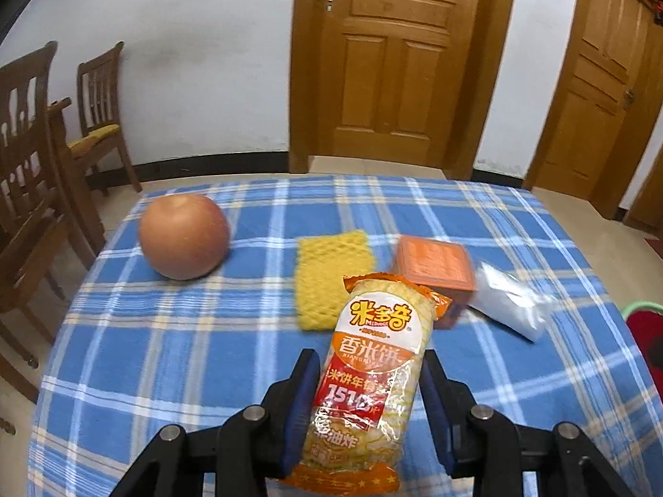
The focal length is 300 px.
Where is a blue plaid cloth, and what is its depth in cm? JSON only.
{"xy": [147, 352], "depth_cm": 15.9}
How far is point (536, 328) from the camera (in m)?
0.190
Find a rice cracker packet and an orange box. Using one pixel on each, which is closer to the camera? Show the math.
Rice cracker packet: pixel (369, 380), depth ≈ 10.4 cm
Orange box: pixel (441, 266), depth ≈ 18.0 cm
Compare the depths: 10.4 < 18.0
Closer: rice cracker packet
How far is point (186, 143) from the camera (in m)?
1.245
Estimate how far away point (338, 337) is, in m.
0.117
